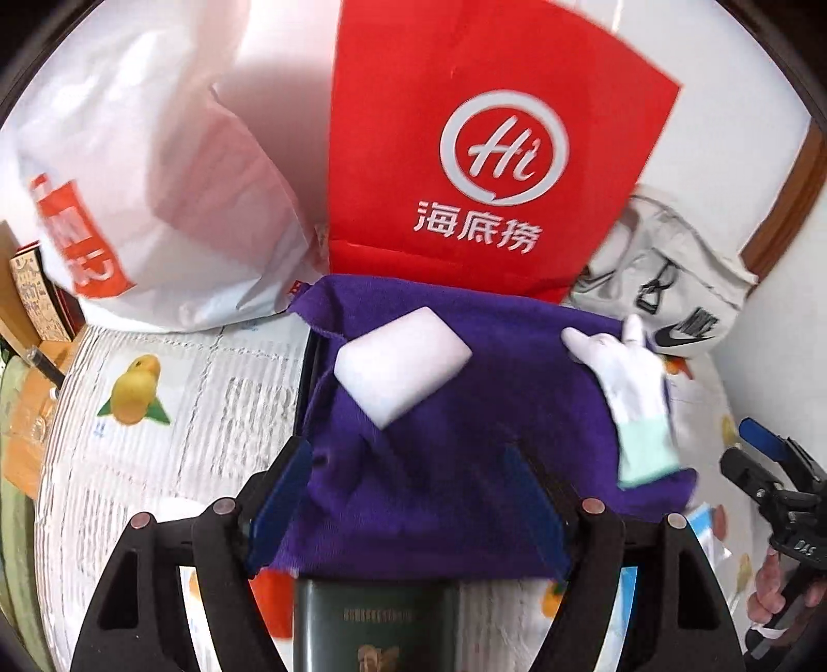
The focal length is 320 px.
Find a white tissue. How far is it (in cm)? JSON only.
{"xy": [400, 362], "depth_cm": 20.2}
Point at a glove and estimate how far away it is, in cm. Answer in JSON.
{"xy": [627, 369], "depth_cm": 23.0}
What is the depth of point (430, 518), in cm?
18.5
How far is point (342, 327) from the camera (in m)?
0.242
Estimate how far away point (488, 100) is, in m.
0.137
